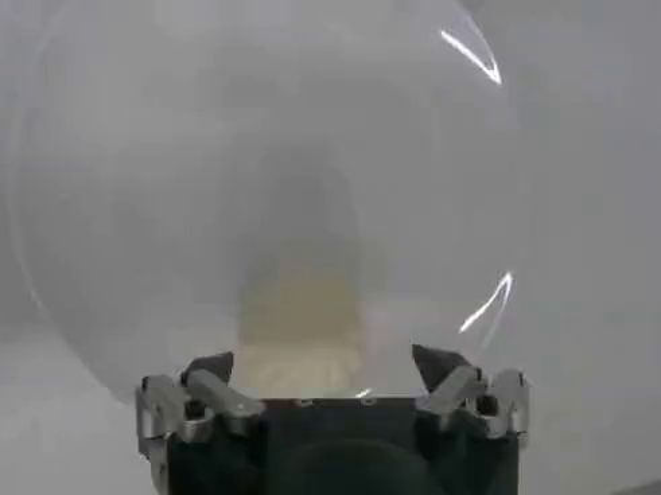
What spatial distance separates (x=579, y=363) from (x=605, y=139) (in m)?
0.181

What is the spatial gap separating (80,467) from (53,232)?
0.434 feet

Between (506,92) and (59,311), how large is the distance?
328mm

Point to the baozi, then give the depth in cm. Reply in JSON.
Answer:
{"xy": [298, 316], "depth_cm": 27.7}

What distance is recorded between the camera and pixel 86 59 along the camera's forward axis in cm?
22.9

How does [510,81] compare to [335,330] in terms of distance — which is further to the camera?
[510,81]

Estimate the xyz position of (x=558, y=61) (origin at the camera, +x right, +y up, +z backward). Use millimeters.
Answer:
(173, 142, -345)

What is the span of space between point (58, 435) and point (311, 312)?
0.522 ft

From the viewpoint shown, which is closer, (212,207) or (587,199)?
(212,207)

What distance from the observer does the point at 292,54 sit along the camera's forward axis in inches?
10.68

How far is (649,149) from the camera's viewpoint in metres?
0.378

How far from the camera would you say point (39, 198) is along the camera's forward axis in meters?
0.225

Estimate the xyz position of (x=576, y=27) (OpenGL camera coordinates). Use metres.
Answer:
(0.191, 0.170, -0.351)

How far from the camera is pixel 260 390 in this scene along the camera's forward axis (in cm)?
27.1

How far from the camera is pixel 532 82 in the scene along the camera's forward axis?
0.336 m

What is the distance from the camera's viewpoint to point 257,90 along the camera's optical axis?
265 mm

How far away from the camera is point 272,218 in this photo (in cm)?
26.9

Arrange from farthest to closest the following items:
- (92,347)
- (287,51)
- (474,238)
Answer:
(474,238)
(287,51)
(92,347)
